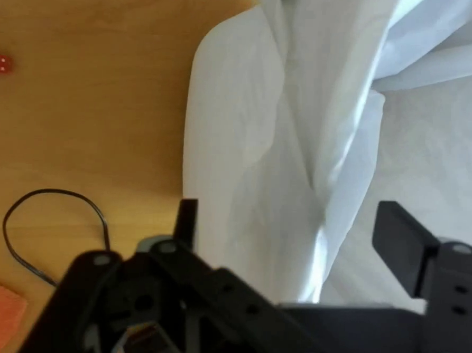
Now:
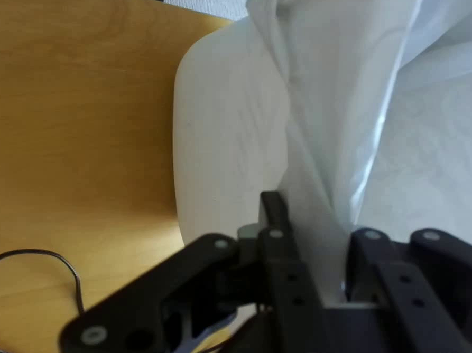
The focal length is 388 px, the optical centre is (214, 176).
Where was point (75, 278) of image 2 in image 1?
[102, 222]
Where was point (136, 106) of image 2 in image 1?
[169, 71]
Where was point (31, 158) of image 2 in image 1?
[70, 112]
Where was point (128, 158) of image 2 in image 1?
[158, 119]
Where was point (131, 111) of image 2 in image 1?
[163, 76]
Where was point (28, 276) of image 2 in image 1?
[65, 213]
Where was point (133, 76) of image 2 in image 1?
[167, 43]
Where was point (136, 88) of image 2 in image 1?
[170, 54]
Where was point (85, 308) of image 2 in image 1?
[113, 249]
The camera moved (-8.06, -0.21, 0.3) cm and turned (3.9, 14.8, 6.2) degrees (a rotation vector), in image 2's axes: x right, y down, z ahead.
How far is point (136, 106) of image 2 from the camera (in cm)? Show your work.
Match in image 1: (169, 71)
Lens distortion: small
Without the rotation = (169, 71) rotated by (-3.9, -14.8, -6.2) degrees = (53, 104)
Shift in x = 53 - 136 = -83 px
Pixels from centre = 53 - 214 = -161 px
Depth = (focal length · move right - pixels from centre · move ahead) / shift = (388 · (-8.06) - (-161) · 0.3) / (-83) = (-3127.28 - (-48.3)) / (-83) = -3078.98 / (-83) = 37.1 cm
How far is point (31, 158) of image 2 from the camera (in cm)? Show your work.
Match in image 1: (70, 112)
Lens distortion: small
Without the rotation = (70, 112) rotated by (-3.9, -14.8, -6.2) degrees = (-63, 156)
Shift in x = -63 - 31 = -94 px
Pixels from centre = -63 - 214 = -277 px
Depth = (focal length · move right - pixels from centre · move ahead) / shift = (388 · (-8.06) - (-277) · 0.3) / (-94) = (-3127.28 - (-83.1)) / (-94) = -3044.18 / (-94) = 32.4 cm
